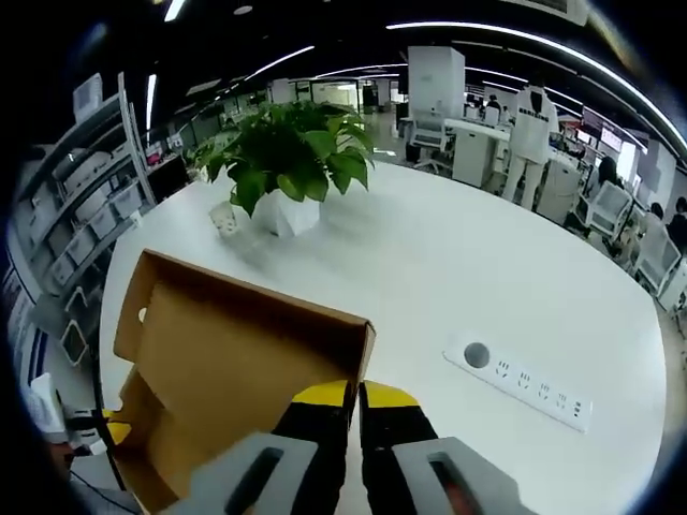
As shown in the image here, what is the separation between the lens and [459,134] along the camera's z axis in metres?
2.143

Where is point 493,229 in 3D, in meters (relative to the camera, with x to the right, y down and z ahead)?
(0.348, -0.121, 0.489)

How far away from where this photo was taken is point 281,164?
1.179ft

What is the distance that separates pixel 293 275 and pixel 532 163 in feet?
8.363

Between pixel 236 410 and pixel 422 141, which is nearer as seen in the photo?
pixel 236 410

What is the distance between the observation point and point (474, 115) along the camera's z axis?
11.191 ft

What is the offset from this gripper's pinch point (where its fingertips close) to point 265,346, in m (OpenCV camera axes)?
(-0.079, -0.003, 0.029)

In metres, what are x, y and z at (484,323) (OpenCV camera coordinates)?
(0.202, 0.073, 0.309)

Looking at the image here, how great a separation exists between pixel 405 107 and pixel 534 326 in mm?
5123

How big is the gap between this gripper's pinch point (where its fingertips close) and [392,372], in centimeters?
16.4

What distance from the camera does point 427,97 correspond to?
3462mm

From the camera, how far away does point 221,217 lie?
492 mm

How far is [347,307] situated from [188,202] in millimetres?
995

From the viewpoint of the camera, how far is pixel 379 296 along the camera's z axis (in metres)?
0.364

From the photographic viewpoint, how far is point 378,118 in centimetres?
442.5

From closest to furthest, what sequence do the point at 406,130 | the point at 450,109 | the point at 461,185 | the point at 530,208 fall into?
the point at 461,185 → the point at 530,208 → the point at 406,130 → the point at 450,109

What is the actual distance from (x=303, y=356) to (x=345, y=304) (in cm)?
20.9

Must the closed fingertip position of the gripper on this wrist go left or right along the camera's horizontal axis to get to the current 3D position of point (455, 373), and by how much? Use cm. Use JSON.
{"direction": "right", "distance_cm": 12.1}

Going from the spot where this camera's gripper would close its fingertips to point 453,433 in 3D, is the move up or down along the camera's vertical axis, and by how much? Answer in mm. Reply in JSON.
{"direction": "down", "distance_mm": 131}

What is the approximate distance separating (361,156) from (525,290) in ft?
1.308

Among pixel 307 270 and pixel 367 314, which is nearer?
pixel 367 314

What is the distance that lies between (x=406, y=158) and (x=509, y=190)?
1704mm

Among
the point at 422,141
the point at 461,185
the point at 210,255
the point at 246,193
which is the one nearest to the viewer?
the point at 246,193

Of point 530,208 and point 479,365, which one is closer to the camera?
point 479,365

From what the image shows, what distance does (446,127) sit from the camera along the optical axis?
7.408 ft

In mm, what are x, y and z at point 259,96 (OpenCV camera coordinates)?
(-2635, -4970, 4315)

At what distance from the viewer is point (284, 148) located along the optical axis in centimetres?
34.7
